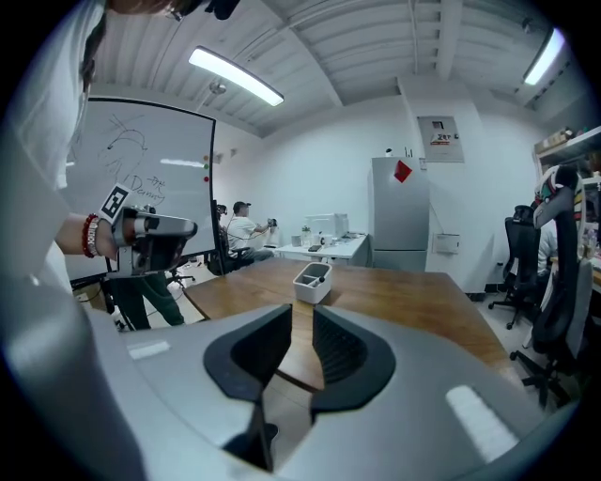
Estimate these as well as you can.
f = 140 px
1. How far is the spot at (395, 133) from where the picture was taken? Report lengths in m. Number only.
1.40
2. How far is the tall grey fridge at (399, 211) from where the picture was taken? Report lengths in m. Number only.
1.10
3. How far is the spot at (305, 129) from where the picture was taken? Report lengths in m. Number only.
2.07
4. How far is the spot at (392, 181) from where the picture was taken? Report lengths in m. Number only.
1.08
